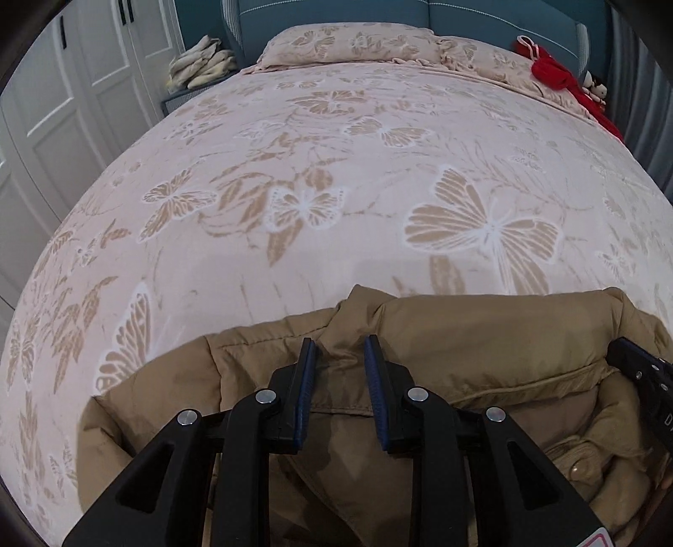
Query: What distance is the point at [369, 83] from the camera at? Reply in plain English.
Result: It's roughly 0.434 metres from the lens.
Query: How far is the point at [173, 165] from where the picture was taken? Reply in plain English.
Result: 0.279 metres, roughly.
Query: What is the distance between the tan padded jacket at [462, 336] and the point at [505, 328], measured point to point? Reply in plain English.
Result: Roughly 0.026 metres.
Query: For this photo, is the point at [505, 328] or the point at [514, 190] closer to the camera? Reply in plain English.
Result: The point at [505, 328], by the look of it.
Query: What is the direct line distance between the point at [231, 314] and the point at [173, 165]? Reply in plain English.
Result: ~0.272 metres
